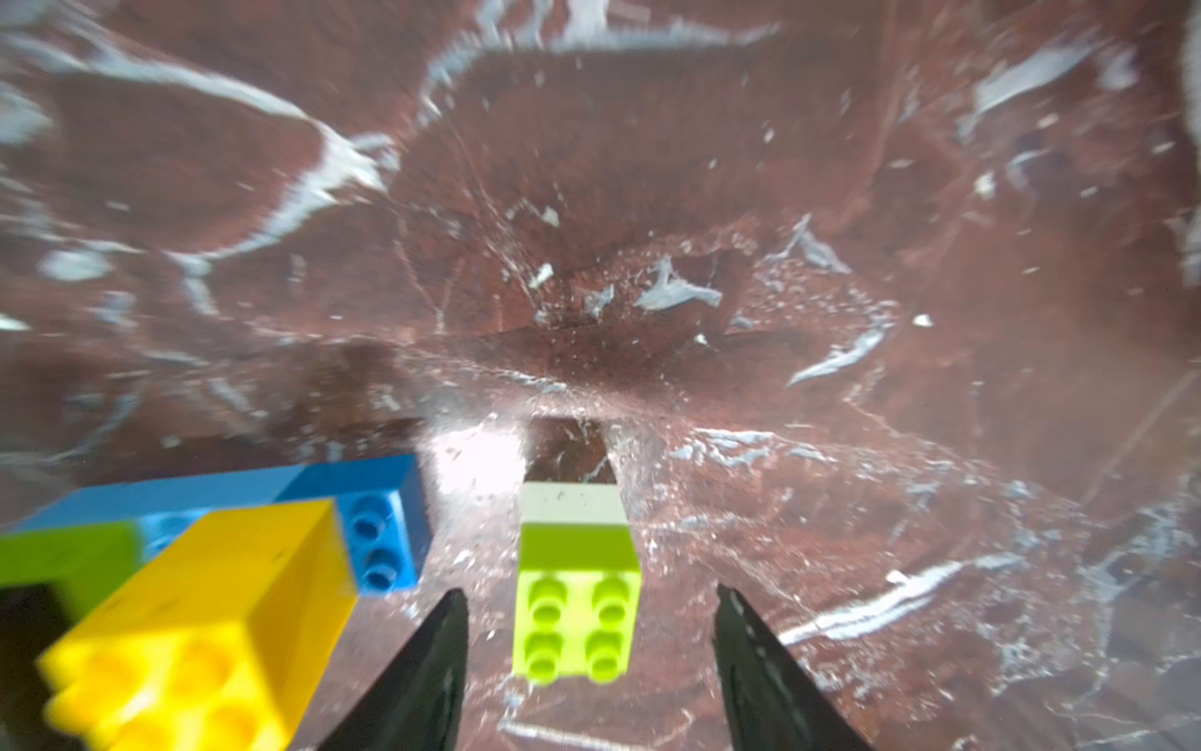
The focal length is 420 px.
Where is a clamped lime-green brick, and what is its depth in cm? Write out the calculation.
Location: (577, 569)
Edges: (517, 600), (637, 607)
Apparent size = √((637 - 517)² + (607 - 600)²) = 120 px
Actual size ≈ 3.1 cm
Distance = focal length · actual size / apparent size = 420 · 3.1 / 120 = 10.8 cm
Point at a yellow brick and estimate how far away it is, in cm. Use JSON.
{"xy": [189, 666], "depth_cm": 7.7}
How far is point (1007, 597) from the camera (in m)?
0.18
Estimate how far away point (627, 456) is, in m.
0.14
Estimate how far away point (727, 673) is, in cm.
8.8
